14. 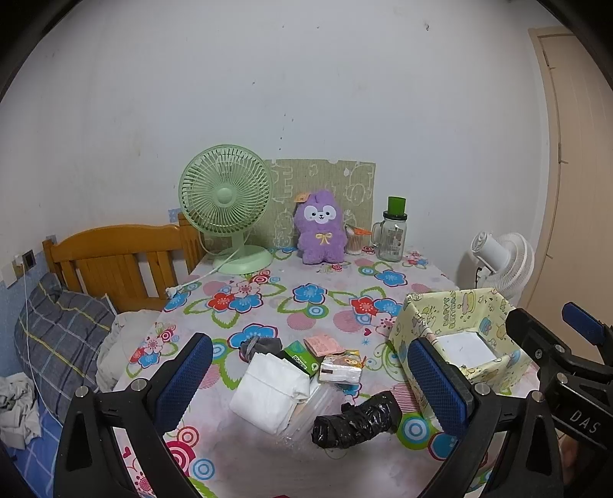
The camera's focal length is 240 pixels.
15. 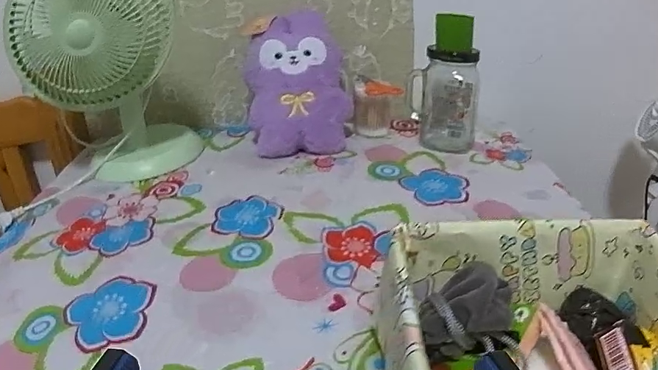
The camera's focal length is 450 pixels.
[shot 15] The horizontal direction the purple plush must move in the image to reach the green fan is left.
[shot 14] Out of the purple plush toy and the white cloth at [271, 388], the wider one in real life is the purple plush toy.
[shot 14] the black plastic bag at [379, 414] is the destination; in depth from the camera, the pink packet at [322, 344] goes closer
